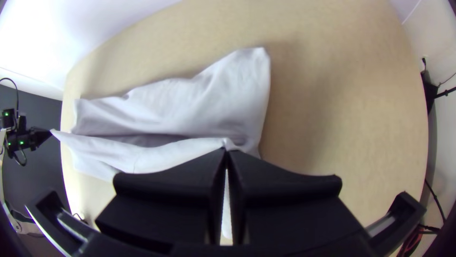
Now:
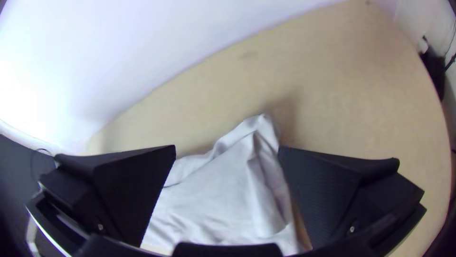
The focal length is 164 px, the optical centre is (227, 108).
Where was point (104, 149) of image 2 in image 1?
[89, 76]
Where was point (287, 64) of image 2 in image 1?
[291, 13]
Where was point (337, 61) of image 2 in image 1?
[338, 25]
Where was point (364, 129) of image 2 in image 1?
[352, 89]
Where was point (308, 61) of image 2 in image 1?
[311, 16]
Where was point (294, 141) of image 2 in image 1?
[284, 78]
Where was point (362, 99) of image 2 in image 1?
[354, 63]
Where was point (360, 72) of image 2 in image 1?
[358, 41]
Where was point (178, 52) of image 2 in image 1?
out of view
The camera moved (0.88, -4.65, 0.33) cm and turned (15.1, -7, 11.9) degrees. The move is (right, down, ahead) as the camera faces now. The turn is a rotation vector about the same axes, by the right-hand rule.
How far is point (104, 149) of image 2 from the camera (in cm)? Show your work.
In image 1: (89, 76)
Lens distortion: too large to triangulate
Depth by eye ≈ 45.6 cm
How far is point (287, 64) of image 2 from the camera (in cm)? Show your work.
In image 1: (291, 13)
Lens distortion: too large to triangulate
Depth by eye ≈ 23.8 cm
